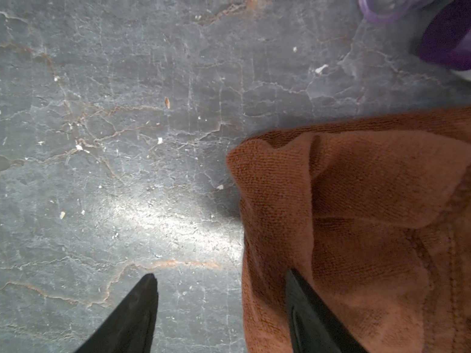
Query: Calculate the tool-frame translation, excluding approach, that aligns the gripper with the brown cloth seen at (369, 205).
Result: Shift 0.070 m to the right and 0.034 m up.
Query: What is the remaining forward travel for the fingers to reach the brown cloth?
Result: I'd say 0.018 m.
